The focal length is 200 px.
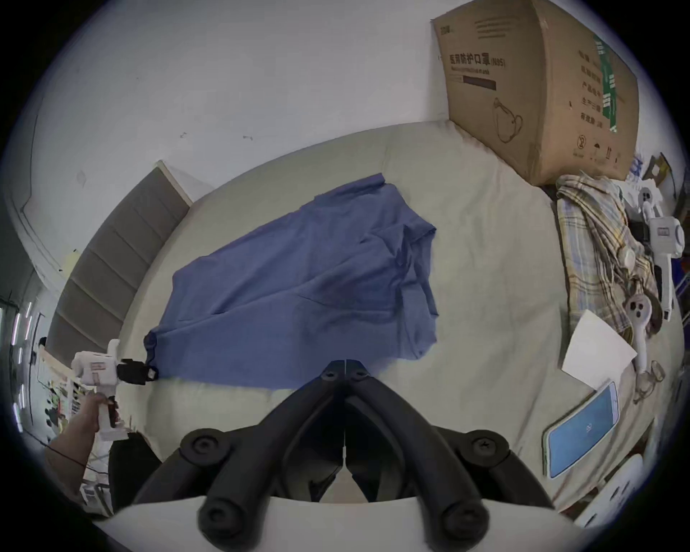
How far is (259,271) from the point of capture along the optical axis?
1.115 feet

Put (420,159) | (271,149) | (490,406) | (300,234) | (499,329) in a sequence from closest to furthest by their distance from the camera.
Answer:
(490,406) → (499,329) → (300,234) → (420,159) → (271,149)

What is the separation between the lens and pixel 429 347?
21.1cm

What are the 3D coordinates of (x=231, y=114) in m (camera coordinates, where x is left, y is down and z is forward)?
(0.516, -0.740, 0.639)

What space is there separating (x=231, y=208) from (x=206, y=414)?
2.104 feet

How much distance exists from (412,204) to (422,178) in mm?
103

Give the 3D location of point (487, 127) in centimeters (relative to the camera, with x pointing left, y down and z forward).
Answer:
(-43.4, -45.3, 41.0)

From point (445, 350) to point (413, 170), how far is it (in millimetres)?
409

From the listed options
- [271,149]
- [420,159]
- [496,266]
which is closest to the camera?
[496,266]

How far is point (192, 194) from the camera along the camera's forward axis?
38.31 inches

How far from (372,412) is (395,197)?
0.38 meters

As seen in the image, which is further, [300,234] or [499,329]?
[300,234]

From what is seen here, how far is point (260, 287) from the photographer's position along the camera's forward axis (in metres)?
0.32

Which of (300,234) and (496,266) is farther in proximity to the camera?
(300,234)

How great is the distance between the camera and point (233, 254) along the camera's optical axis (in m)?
0.42

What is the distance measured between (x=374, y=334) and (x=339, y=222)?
21.4cm

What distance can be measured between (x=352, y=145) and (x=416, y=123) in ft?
1.04

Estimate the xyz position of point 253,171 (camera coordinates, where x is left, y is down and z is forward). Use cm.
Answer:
(44.7, -51.3, 84.7)

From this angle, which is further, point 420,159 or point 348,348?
point 420,159

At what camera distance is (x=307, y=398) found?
7.1 centimetres

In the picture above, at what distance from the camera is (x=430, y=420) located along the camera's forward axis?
165 mm

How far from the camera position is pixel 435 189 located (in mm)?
368

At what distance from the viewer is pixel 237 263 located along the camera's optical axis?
392 mm
